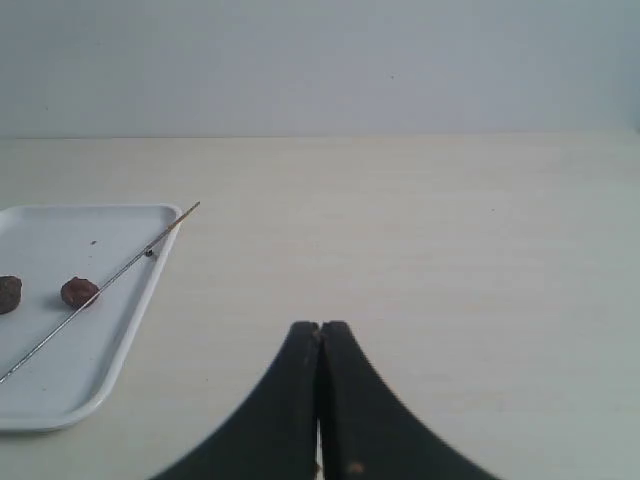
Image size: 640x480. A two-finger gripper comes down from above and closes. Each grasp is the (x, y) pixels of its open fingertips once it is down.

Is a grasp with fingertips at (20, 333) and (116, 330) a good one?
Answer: No

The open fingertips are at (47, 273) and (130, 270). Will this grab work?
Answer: No

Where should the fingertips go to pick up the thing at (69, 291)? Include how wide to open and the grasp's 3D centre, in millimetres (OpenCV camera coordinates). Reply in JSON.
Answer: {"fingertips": [[37, 302], [128, 296]], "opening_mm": 68, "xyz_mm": [-182, 62, 385]}

